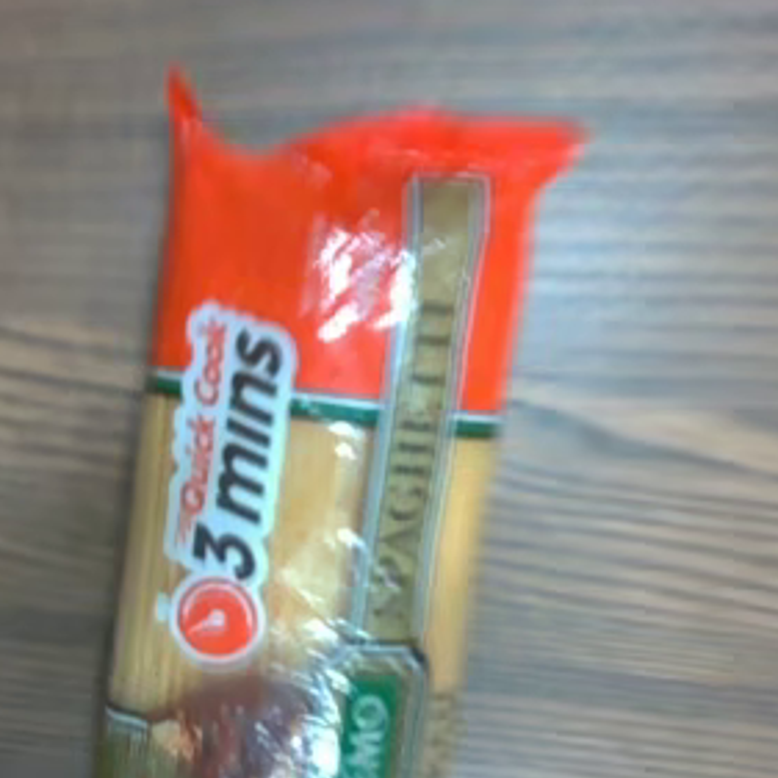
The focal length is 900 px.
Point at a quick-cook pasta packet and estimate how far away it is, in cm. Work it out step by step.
Position in the image: (344, 258)
Edges: (131, 518), (472, 560)
Size in pixels = √((472 - 131)² + (560 - 518)²) = 344 px
Real size ≈ 7.6 cm
Depth = focal length · real size / size in pixels = 900 · 7.6 / 344 = 19.9 cm
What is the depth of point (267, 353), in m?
0.183
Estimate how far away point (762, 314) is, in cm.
23.0
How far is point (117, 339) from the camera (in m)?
0.222
